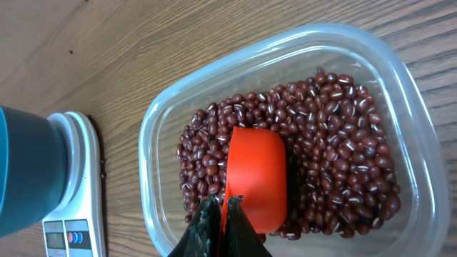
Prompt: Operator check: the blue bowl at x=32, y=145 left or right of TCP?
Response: left

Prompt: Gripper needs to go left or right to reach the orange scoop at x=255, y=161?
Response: right

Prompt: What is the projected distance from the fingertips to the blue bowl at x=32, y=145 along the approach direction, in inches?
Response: 6 in

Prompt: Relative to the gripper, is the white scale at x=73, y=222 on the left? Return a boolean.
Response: true

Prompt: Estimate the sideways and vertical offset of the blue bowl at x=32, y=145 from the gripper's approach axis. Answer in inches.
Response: left: 9 in; down: 2 in

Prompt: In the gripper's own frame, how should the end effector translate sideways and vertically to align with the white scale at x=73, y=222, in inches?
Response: left: 8 in; down: 7 in

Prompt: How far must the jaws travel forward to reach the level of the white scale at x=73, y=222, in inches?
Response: 6 in

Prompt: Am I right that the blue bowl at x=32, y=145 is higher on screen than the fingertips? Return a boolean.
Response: true

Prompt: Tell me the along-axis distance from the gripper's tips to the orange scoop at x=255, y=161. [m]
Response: 0.03 m

